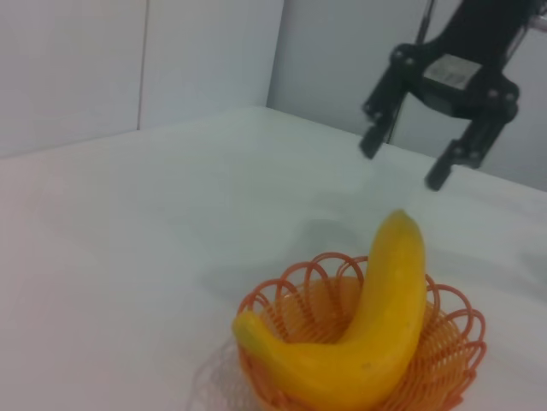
Prompt: Check if the banana located at x=367, y=338 is closer to camera than the surface at x=185, y=267.
Response: Yes

Prompt: farther from camera: the basket located at x=457, y=351 or the surface at x=367, y=15?
Response: surface at x=367, y=15

Prompt: whether the surface at x=438, y=222 is farther from the viewer than the surface at x=237, y=107
Response: No

Prompt: The surface at x=158, y=96 is how far from the camera in centimetres? Leave out the unit.
Response: 70.9

